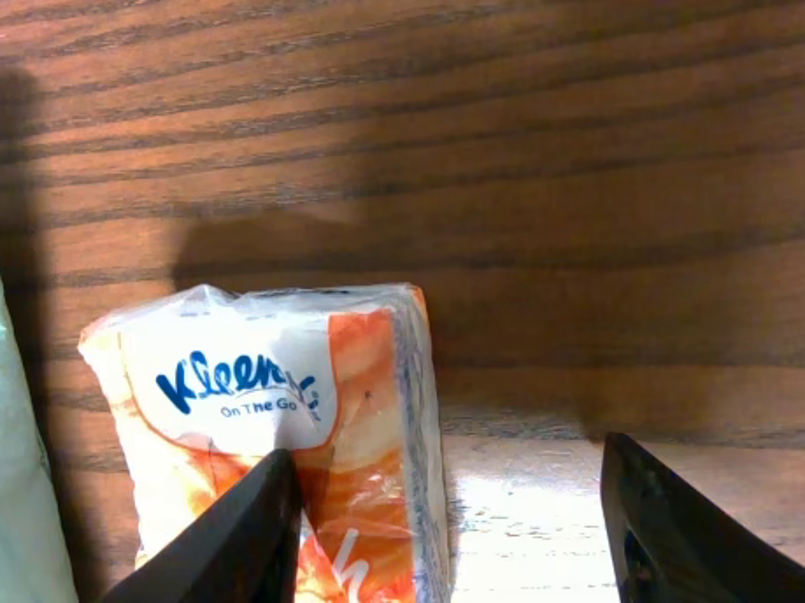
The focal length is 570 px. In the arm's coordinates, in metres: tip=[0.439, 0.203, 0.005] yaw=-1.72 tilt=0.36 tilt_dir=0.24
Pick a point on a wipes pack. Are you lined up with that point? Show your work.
Wipes pack: at (242, 375)
Going straight down, the gripper lands at: (437, 493)
Offset right in the image ≈ -0.030 m
Offset up in the image ≈ 0.020 m
Image right, in the arm's axes = (cos(yaw), sin(yaw)) = (cos(-1.72), sin(-1.72)) = (-0.149, -0.989)
Image up, in the arm's axes = (-sin(yaw), cos(yaw)) = (0.989, -0.149)
Move = offset right × image right + offset up × image up = -0.030 × (-0.149, -0.989) + 0.020 × (0.989, -0.149) = (0.024, 0.027) m
New position = tip + move = (0.439, 0.203) + (0.024, 0.027) = (0.463, 0.230) m
Distance to move = √(0.024² + 0.027²) = 0.036 m
Lined up (within 0.02 m)? 0.036 ≥ 0.02, so no
